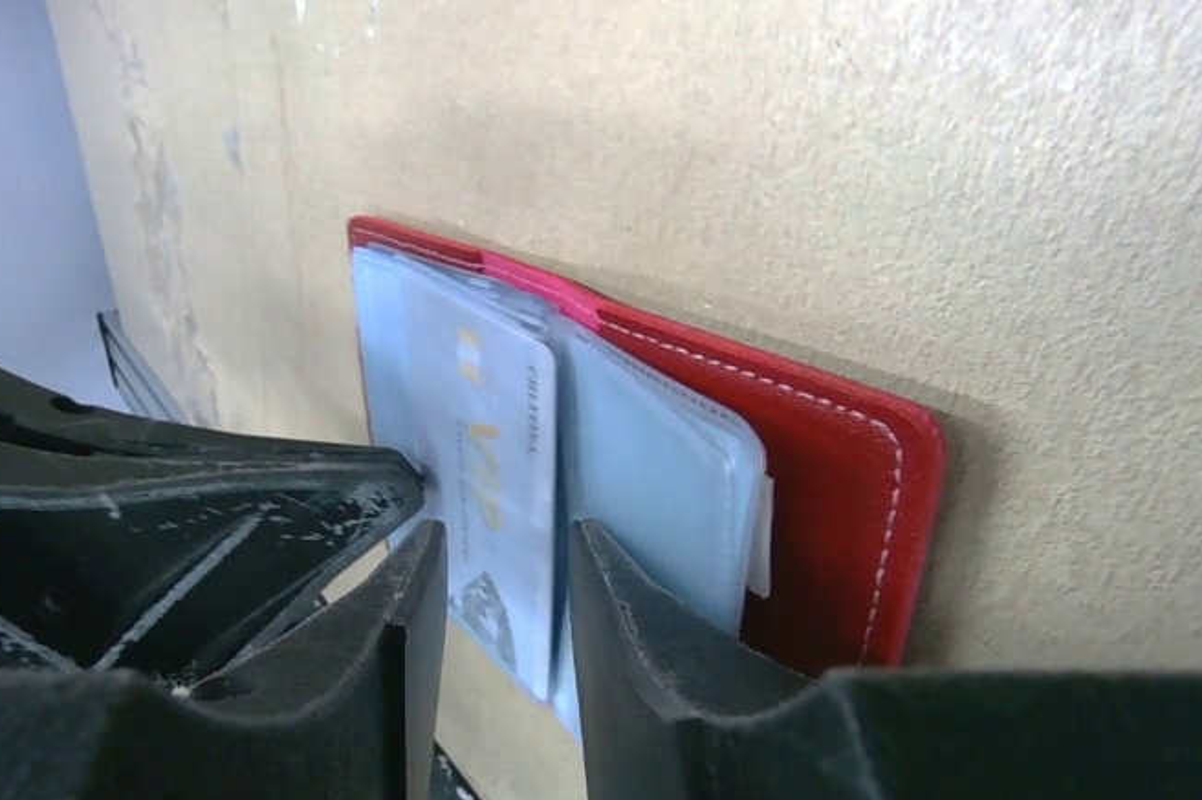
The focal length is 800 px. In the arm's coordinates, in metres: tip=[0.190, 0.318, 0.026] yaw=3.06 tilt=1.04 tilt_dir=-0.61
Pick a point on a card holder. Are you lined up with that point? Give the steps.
Card holder: pixel (852, 440)
Going straight down, the gripper lands at: (549, 518)
Offset right in the image ≈ 0.055 m
Offset up in the image ≈ 0.036 m
Image right, in the arm's axes = (cos(yaw), sin(yaw)) = (cos(3.06), sin(3.06)) = (-0.997, 0.082)
Image up, in the arm's axes = (-sin(yaw), cos(yaw)) = (-0.082, -0.997)
Move = offset right × image right + offset up × image up = 0.055 × (-0.997, 0.082) + 0.036 × (-0.082, -0.997) = (-0.058, -0.031) m
Goal = tip + move = (0.190, 0.318) + (-0.058, -0.031) = (0.132, 0.287) m
Length of the move = √((-0.058)² + (-0.031)²) = 0.066 m
Lined up (within 0.02 m)? 0.066 ≥ 0.02, so no
